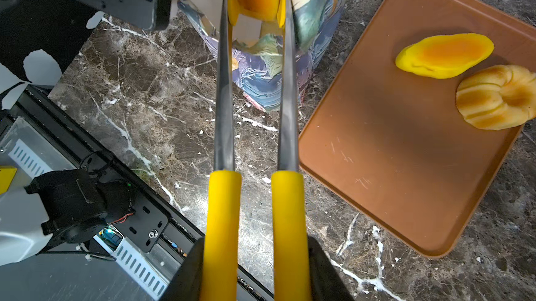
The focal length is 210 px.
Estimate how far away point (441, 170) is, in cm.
32.7
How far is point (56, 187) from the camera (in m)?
0.259
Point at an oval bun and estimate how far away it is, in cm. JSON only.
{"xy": [445, 55], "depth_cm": 30.9}
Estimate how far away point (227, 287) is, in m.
0.065
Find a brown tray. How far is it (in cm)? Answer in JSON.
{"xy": [392, 160], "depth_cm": 33.7}
